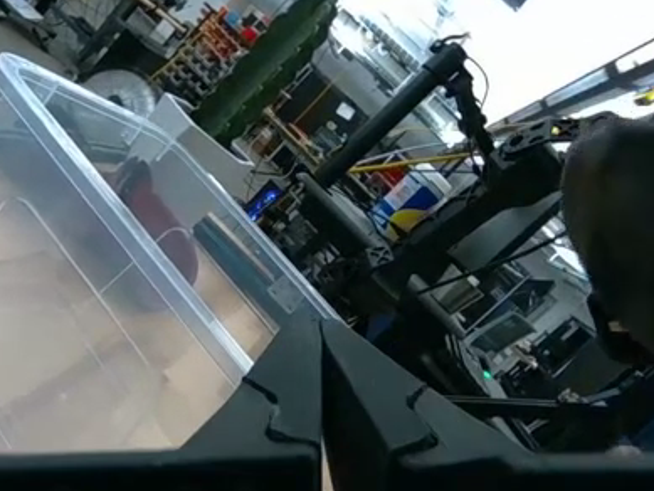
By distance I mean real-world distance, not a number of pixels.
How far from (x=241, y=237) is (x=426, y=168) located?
1277 mm

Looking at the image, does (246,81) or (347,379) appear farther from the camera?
(246,81)

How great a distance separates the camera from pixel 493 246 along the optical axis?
46.58 inches

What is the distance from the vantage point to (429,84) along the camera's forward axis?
1.26 m

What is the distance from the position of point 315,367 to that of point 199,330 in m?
0.16

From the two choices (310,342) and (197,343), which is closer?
(310,342)

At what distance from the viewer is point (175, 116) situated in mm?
678

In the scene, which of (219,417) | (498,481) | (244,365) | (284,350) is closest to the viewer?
(498,481)

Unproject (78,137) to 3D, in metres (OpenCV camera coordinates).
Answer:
(-0.171, -0.075, 0.358)

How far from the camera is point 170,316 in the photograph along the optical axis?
9.66 inches

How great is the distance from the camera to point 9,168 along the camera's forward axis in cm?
27.4

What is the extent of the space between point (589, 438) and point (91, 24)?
4222 mm

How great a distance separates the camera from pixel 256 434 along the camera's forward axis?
6.1 cm

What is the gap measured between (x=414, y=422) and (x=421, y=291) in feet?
3.72

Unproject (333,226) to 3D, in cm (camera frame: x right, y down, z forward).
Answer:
(1.1, -4.3, 123.0)

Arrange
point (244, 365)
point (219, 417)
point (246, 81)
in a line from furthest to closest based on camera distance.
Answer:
point (246, 81), point (244, 365), point (219, 417)

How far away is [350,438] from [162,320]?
0.19m

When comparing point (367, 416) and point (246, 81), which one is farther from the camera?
point (246, 81)

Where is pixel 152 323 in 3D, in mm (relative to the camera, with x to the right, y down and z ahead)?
(-83, 37, 251)

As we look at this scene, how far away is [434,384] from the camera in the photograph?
1189mm

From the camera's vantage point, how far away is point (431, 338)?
3.924 ft

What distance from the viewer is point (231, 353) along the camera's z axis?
0.22m

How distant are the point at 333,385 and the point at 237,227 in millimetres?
377
